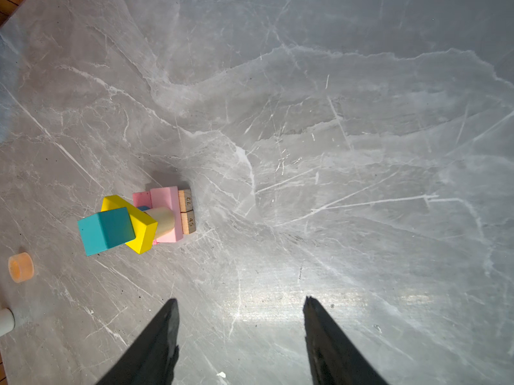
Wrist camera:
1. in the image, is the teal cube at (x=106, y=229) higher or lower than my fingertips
Higher.
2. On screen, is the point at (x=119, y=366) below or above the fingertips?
Below.
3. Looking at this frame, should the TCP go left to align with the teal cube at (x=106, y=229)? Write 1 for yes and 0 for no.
1
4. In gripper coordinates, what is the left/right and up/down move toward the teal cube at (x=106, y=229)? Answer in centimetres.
Left: 11.3 cm and down: 2.6 cm.
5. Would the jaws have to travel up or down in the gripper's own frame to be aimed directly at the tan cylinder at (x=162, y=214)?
Down.
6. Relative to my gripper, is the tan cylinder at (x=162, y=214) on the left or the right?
Left.
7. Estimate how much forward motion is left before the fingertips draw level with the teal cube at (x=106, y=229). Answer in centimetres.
8.9 cm.
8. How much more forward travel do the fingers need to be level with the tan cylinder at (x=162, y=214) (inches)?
5.2 in.
